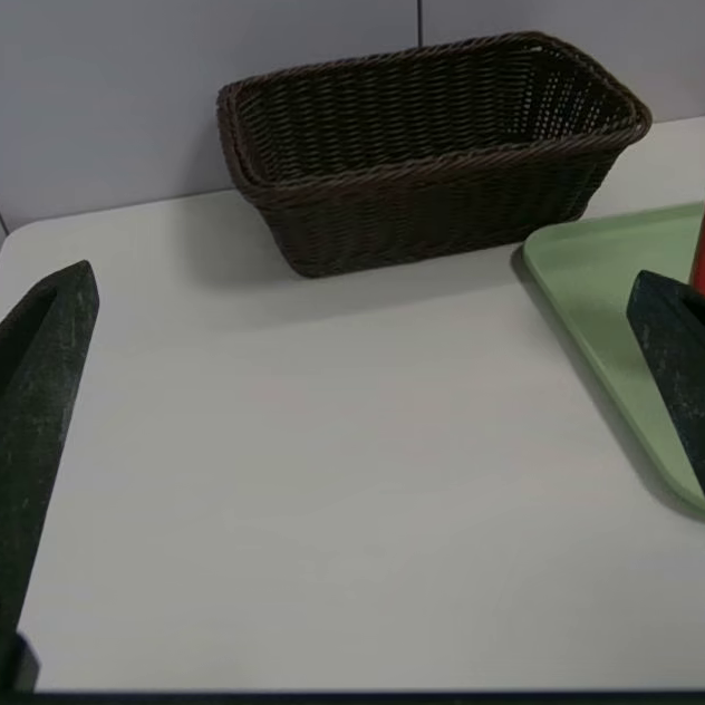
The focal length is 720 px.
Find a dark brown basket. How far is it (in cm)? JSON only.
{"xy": [378, 145], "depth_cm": 64.8}
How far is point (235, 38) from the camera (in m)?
0.602
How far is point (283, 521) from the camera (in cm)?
38.8
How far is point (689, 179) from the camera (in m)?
0.604
